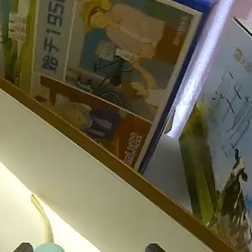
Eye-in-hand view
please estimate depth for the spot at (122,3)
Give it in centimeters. 19.4 cm.
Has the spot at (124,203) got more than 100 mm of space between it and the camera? Yes.
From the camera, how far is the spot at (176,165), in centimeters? 39.1 cm.
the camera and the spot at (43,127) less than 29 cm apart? Yes.
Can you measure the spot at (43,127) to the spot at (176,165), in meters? 0.217 m.
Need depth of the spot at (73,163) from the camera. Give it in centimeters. 22.6 cm.
